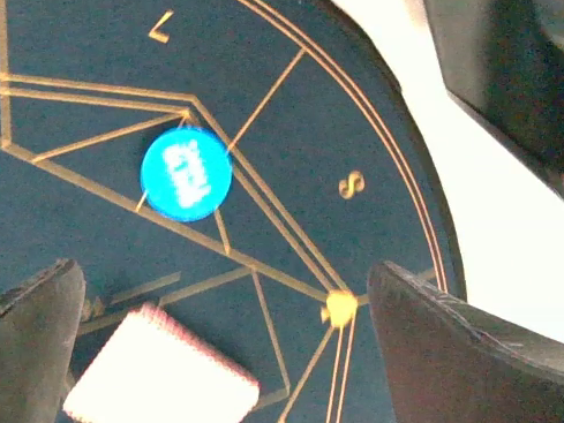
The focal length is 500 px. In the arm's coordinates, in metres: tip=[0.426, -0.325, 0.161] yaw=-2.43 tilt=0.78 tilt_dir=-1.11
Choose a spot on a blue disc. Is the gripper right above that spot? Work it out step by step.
Blue disc: pixel (186, 173)
Where the gripper would land: (165, 213)
Gap right in the picture ≈ 0.012 m
Gap up in the picture ≈ 0.023 m
Picture right, in the arm's axes = (cos(yaw), sin(yaw)) = (cos(-2.43), sin(-2.43)) = (-0.757, -0.653)
Picture up, in the arm's axes = (-sin(yaw), cos(yaw)) = (0.653, -0.757)
Move = gap right × picture right + gap up × picture up = 0.012 × (-0.757, -0.653) + 0.023 × (0.653, -0.757) = (0.006, -0.025) m
Goal = tip + move = (0.426, -0.325) + (0.006, -0.025) = (0.432, -0.350) m
Length of the move = √(0.006² + (-0.025)²) = 0.026 m
Lined up (within 0.02 m)? 0.026 ≥ 0.02, so no
